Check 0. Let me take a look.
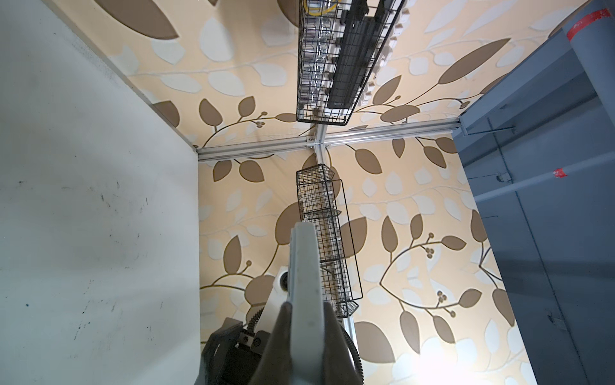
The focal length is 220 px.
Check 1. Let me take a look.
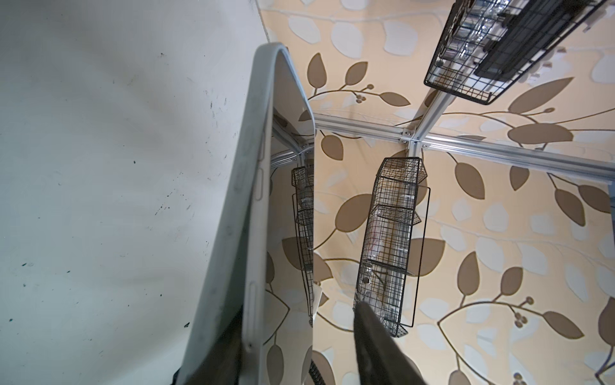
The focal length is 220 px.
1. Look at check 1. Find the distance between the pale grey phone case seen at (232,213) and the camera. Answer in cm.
about 7.8 centimetres
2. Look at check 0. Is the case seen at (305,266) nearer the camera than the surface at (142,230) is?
yes
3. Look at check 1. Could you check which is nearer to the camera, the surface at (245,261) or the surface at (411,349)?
the surface at (245,261)
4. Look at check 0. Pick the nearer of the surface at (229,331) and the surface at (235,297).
the surface at (229,331)
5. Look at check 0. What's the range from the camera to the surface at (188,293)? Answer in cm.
about 53.4 centimetres
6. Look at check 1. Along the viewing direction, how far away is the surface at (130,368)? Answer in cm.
about 29.3 centimetres
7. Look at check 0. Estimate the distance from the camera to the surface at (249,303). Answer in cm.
about 65.1 centimetres
